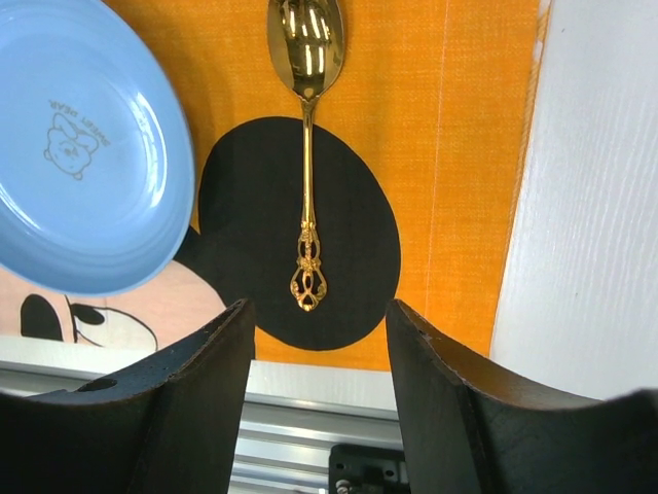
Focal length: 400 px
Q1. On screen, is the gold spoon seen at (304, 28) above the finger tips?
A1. yes

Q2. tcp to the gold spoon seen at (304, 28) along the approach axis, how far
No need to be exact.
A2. 0.14 m

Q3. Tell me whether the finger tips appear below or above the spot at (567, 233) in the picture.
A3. below

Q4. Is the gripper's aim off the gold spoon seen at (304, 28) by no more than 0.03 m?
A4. no

